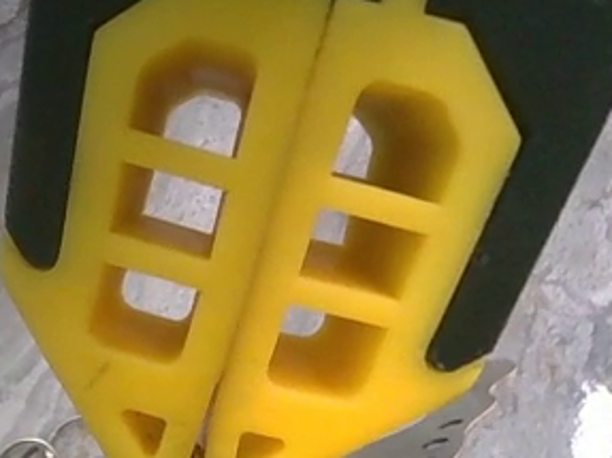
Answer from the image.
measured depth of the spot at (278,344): 0.093 metres.
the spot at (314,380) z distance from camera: 0.091 metres.
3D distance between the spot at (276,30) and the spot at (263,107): 0.007 metres.
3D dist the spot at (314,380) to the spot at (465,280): 0.020 metres.
